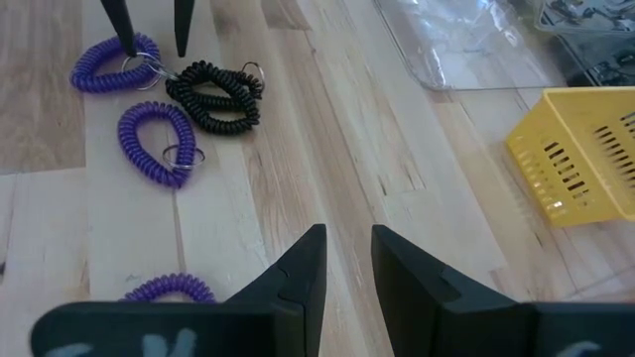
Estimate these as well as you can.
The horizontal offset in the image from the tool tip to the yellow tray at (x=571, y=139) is 17.7 cm to the right.
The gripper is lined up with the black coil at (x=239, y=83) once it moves 6.3 cm to the left and 4.0 cm up.
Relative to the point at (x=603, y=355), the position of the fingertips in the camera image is higher.
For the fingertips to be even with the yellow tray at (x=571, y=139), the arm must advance 13.8 cm.
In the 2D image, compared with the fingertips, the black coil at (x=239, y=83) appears higher.
